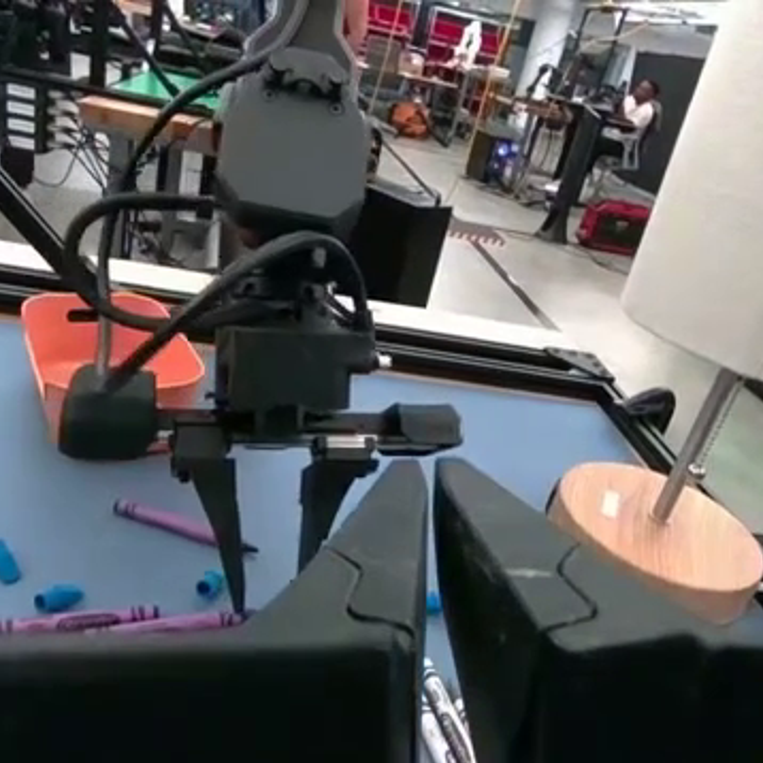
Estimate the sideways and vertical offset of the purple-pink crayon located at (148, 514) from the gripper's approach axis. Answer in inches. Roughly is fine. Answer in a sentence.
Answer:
The in-plane displacement from the gripper axis to the purple-pink crayon located at (148, 514) amounts to 5 in left and 7 in down.
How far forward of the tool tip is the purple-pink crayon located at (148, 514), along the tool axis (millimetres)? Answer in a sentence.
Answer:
The forward distance from the fingertips along the gripper's pointing direction to the purple-pink crayon located at (148, 514) is 267 mm.
